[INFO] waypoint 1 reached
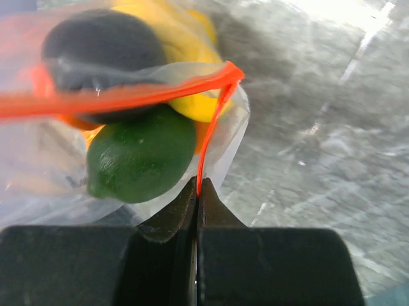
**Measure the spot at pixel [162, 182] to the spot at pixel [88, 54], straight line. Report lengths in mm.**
Approximately 95 mm

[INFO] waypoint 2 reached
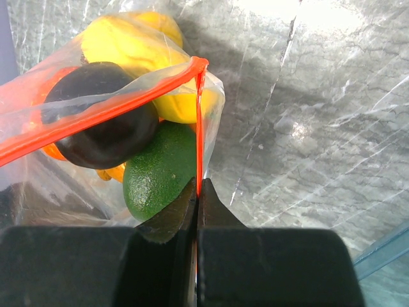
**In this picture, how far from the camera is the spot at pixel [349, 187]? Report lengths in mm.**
Approximately 211 mm

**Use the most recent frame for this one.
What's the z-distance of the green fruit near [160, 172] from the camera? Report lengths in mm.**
Approximately 167 mm

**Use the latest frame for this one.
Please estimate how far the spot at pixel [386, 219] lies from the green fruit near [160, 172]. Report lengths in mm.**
Approximately 186 mm

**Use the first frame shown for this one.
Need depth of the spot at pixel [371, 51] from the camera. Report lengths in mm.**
Approximately 179 mm

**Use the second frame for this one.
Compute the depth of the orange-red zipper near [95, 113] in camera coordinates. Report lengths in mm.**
Approximately 121 mm

